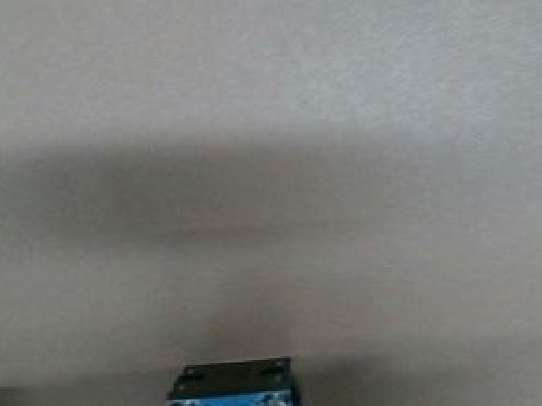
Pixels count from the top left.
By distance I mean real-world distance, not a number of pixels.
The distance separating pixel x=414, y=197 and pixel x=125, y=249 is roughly 8.7 centimeters.
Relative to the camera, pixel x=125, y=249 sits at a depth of 21.6 centimeters.
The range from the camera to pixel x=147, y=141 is 21.2 centimeters.
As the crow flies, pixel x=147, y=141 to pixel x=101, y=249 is 3.5 centimeters.
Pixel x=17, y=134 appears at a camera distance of 21.3 centimeters.
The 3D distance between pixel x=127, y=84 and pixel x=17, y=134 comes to 3.5 centimeters.
